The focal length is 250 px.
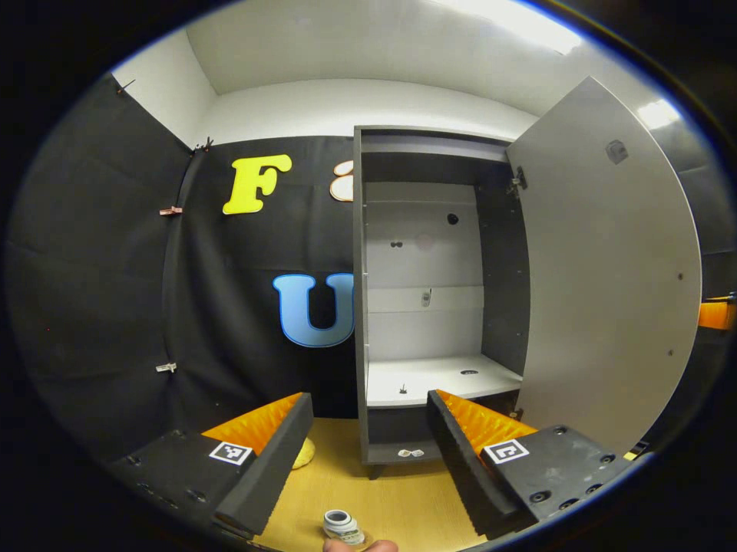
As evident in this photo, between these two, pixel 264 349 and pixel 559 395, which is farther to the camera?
pixel 264 349

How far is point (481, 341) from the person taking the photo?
2.274ft

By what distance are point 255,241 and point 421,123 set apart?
106.4cm

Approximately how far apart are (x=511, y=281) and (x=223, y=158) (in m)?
1.273

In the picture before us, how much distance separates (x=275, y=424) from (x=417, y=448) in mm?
557

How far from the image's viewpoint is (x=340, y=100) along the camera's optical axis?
1.038 m

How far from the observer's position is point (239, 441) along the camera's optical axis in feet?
0.245

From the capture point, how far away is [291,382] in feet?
2.696

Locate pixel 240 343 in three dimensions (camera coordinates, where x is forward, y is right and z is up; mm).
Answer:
(809, -484, -288)

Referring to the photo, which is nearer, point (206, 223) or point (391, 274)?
point (391, 274)

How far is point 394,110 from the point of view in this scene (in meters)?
1.054

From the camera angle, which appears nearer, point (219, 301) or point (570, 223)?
point (570, 223)

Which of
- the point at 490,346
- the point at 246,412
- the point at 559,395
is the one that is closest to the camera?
the point at 559,395

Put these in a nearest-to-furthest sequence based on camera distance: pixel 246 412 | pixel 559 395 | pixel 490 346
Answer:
pixel 559 395 < pixel 490 346 < pixel 246 412

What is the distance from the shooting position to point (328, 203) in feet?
3.046

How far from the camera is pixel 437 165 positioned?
1.830 feet

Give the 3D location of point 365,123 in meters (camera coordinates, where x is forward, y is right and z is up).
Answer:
(1.028, -0.016, 0.881)

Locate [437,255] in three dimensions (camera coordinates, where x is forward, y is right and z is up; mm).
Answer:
(719, 208, 70)

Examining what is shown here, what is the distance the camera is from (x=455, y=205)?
736 millimetres

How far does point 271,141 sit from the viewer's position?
93.6 cm

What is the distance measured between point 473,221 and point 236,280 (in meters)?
0.877

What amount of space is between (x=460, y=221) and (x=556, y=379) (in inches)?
23.23

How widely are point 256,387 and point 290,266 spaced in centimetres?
56.1
